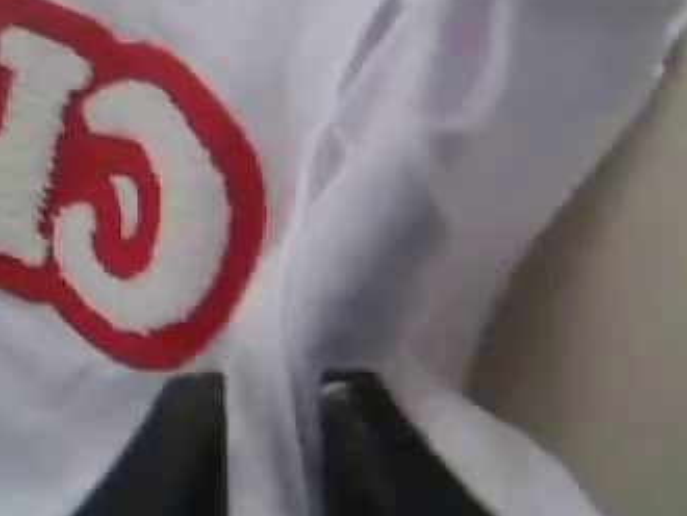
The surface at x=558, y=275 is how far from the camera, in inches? 9.3 inches
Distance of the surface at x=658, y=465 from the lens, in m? 0.235 metres
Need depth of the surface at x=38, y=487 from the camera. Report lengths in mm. 318 millimetres
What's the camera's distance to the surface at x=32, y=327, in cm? 29.2 centimetres
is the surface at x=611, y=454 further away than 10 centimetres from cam Yes
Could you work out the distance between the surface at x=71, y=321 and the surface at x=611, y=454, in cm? 14.4 centimetres
